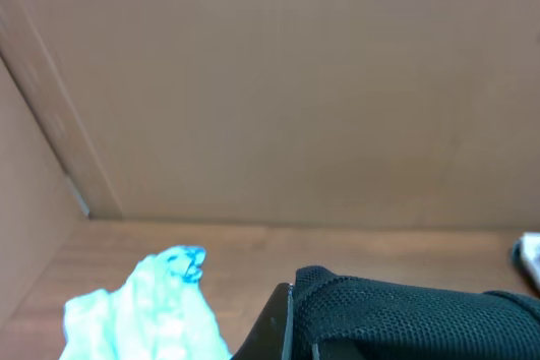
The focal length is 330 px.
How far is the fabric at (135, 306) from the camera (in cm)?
65.8
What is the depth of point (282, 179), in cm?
78.9
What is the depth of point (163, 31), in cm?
55.0
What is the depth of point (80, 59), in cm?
58.8
